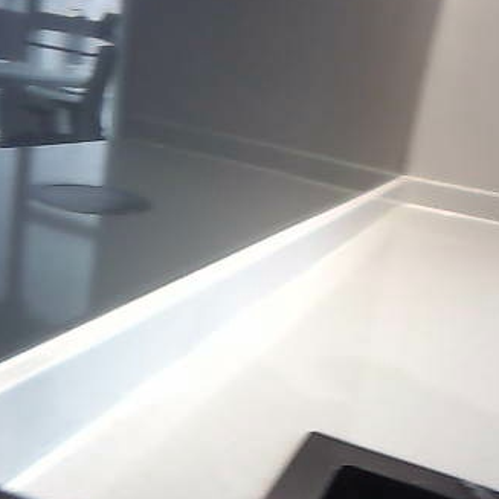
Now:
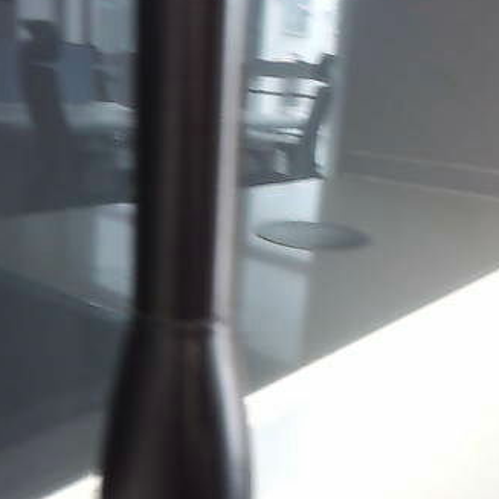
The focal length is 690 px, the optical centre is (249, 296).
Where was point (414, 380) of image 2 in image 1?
[183, 342]
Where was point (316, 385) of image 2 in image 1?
[79, 349]
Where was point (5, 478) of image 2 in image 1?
out of view
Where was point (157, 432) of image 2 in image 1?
out of view
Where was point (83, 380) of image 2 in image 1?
out of view
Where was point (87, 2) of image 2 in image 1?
out of view
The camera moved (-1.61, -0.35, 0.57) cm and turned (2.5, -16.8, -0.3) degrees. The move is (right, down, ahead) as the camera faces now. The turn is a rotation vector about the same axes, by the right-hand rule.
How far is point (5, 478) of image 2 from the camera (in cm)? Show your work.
In image 1: out of view, so can't triangulate
Depth: about 23.6 cm
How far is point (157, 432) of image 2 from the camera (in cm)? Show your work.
In image 1: out of view, so can't triangulate
Depth: about 16.1 cm
